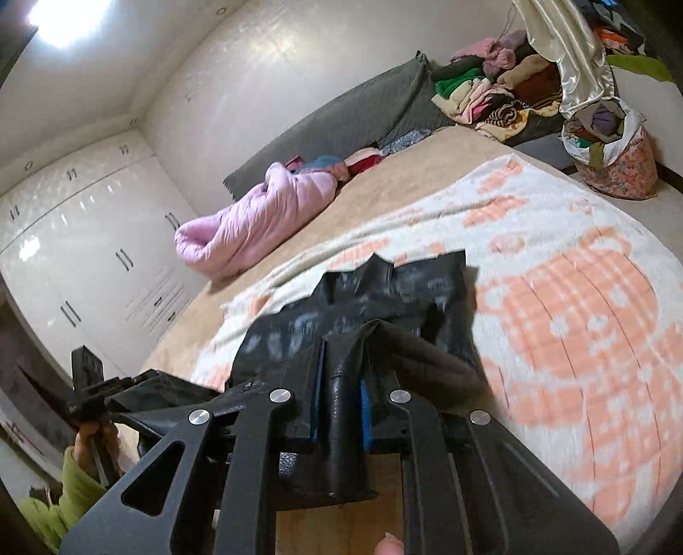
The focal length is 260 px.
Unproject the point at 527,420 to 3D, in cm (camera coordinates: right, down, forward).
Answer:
(16.7, 12.5, 16.3)

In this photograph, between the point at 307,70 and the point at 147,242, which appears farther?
the point at 147,242

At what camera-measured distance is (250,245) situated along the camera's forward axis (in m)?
1.211

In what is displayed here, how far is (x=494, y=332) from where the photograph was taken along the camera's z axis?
0.255 metres

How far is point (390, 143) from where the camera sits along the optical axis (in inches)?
69.43

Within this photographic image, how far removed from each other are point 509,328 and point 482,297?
7.0 centimetres

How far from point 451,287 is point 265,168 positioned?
7.413ft

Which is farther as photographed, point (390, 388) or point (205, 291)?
point (205, 291)

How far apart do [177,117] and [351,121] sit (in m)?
2.057

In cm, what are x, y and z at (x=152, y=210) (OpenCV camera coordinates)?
(-204.8, -76.5, 226.6)

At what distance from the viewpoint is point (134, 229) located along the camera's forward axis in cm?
203.0

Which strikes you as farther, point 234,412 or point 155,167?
point 155,167

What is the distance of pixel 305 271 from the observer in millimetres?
744

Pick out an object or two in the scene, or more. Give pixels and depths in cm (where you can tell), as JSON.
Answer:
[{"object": "floral fabric bag", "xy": [614, 162]}, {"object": "lime-green sleeve", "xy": [63, 504]}, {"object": "grey cushion", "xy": [342, 114], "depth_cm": 179.4}, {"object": "rolled pink quilted duvet", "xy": [256, 217], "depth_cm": 116.0}]

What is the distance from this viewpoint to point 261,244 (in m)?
1.214

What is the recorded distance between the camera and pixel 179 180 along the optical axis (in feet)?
8.480

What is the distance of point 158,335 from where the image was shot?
1.961 meters

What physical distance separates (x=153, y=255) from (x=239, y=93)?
1.820 metres
